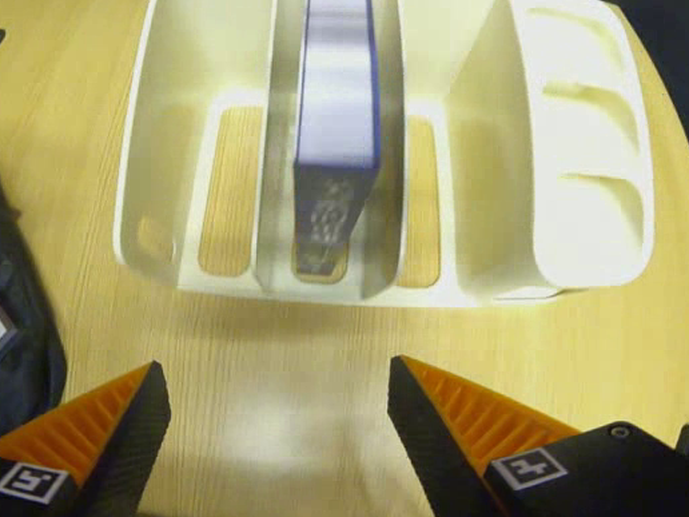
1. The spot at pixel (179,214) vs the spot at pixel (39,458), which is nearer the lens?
the spot at pixel (39,458)
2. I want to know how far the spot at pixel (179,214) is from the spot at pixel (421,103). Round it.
~25 cm
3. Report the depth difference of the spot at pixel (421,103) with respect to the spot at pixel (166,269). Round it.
~7 cm
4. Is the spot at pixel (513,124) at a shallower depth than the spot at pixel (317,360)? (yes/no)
yes
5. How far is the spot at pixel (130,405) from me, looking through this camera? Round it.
~11 cm
